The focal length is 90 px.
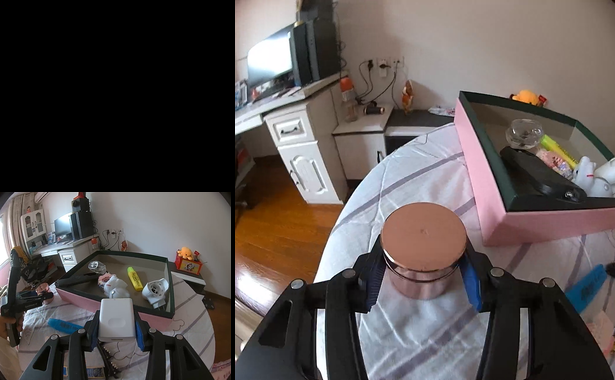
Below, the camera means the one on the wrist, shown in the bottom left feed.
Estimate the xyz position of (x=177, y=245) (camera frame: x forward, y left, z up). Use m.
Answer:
(0.906, -0.757, 0.510)

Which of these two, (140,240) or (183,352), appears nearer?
(183,352)

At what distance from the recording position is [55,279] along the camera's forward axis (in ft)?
5.630

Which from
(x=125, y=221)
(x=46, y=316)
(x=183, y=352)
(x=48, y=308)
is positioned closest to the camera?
(x=183, y=352)

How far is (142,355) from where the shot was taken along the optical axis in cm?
12.0

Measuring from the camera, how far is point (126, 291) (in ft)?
0.642

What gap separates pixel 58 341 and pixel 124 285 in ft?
0.567

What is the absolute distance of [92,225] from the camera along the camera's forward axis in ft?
3.541

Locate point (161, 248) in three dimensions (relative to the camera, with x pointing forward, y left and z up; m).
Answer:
(1.027, -0.573, 0.475)

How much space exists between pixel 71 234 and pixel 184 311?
165.6 cm

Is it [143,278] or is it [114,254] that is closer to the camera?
[143,278]

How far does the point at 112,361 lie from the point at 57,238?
209.0 cm

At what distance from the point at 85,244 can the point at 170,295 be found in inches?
43.69

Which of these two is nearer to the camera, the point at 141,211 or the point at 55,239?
the point at 141,211

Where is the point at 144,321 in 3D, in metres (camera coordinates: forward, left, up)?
(0.089, -0.029, -0.036)

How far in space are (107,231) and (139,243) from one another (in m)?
0.464

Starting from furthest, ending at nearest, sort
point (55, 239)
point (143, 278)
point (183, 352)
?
point (55, 239), point (143, 278), point (183, 352)

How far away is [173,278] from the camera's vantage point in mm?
275

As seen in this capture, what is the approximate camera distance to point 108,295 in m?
0.209

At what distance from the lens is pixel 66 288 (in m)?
0.193

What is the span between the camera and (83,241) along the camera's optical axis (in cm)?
101.6

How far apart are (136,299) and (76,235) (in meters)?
1.135

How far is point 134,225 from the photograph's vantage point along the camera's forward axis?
98.0 cm
